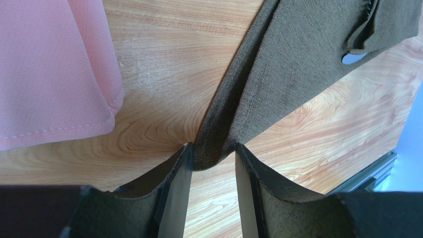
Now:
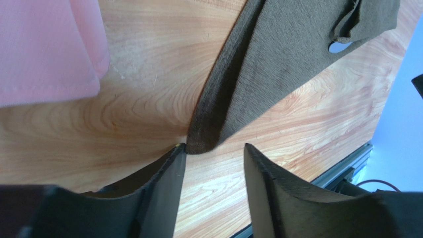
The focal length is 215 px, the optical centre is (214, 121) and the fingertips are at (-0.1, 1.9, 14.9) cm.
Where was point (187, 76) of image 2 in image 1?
[197, 101]
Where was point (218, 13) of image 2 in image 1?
[226, 40]
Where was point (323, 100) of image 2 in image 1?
[338, 113]
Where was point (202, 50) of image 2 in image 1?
[210, 75]
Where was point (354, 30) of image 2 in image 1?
[369, 41]
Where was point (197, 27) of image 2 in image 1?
[205, 55]
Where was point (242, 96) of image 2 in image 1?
[245, 112]
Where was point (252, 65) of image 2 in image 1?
[257, 82]
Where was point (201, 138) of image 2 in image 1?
[205, 153]
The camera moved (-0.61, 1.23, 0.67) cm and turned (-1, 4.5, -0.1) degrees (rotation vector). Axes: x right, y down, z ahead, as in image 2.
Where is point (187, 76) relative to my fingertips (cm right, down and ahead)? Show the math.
Same point in image 1: (197, 101)
Lens distortion: small
Corrected for the turn = (197, 101) rotated by (1, -4.5, 0.1) degrees = (180, 97)
Disparity in y = 97 - 76 = 21 px
Pixels from centre = 97 - 121 = -24 px
Depth = (focal length * move down - pixels from centre * move ahead) / disparity = (215 * 1.23 - (-24) * 0.67) / 21 = (264.45 - (-16.08)) / 21 = 280.53 / 21 = 13.4 cm
Right of the camera = (x - centre x) * depth / focal length = (187 - 214) * 13.4 / 215 = -1.7 cm
Down from the camera = (y - centre y) * depth / focal length = (76 - 121) * 13.4 / 215 = -2.8 cm
From the fingertips = (right, down, depth) - fingertips = (-1.7, -2.8, 13.4) - (-0.1, 1.9, 14.9) = (-1.6, -4.7, -1.5) cm
Between the fingers? no
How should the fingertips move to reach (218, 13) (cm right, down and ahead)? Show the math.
Same point in image 1: (226, 40)
Lens distortion: small
Corrected for the turn = (226, 40) rotated by (1, -4.5, 0.1) degrees = (209, 36)
Disparity in y = 36 - 13 = 23 px
Pixels from centre = 36 - 121 = -85 px
Depth = (focal length * move down - pixels from centre * move ahead) / disparity = (215 * 1.23 - (-85) * 0.67) / 23 = (264.45 - (-56.95)) / 23 = 321.4 / 23 = 14.0 cm
Right of the camera = (x - centre x) * depth / focal length = (218 - 214) * 14.0 / 215 = 0.3 cm
Down from the camera = (y - centre y) * depth / focal length = (13 - 121) * 14.0 / 215 = -7.0 cm
From the fingertips = (right, down, depth) - fingertips = (0.3, -7.0, 14.0) - (-0.1, 1.9, 14.9) = (0.4, -8.9, -0.9) cm
Between the fingers? no
